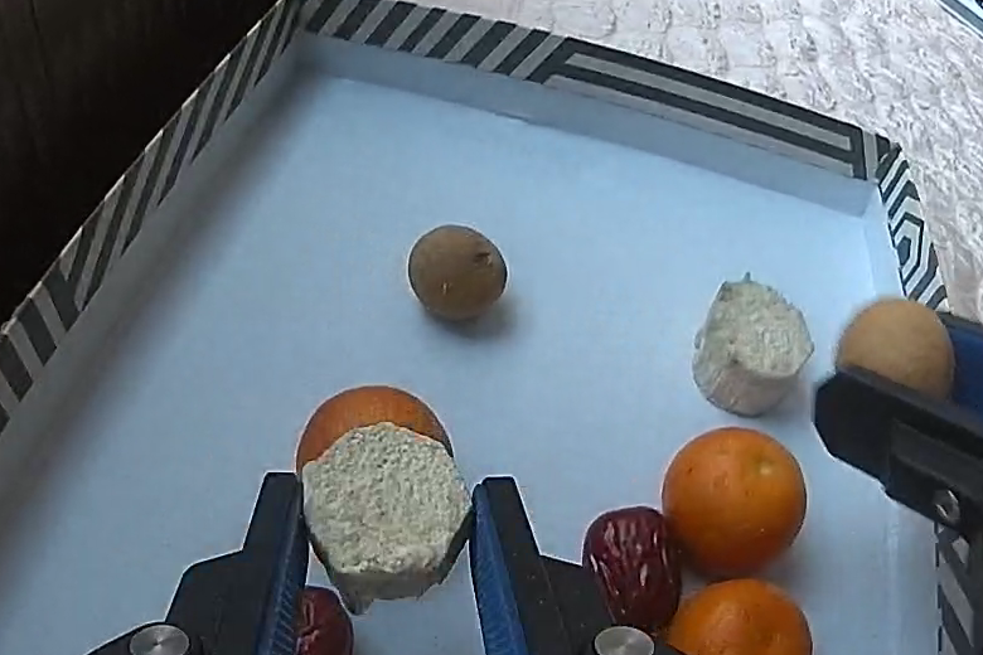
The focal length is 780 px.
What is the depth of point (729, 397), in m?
0.19
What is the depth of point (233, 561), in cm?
9.6
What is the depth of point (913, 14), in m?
0.39
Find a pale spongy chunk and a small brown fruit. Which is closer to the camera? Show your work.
Pale spongy chunk: pixel (383, 498), depth ≈ 11.5 cm
Small brown fruit: pixel (454, 265), depth ≈ 19.4 cm
Comparison: 11.5 < 19.4
Closer: pale spongy chunk
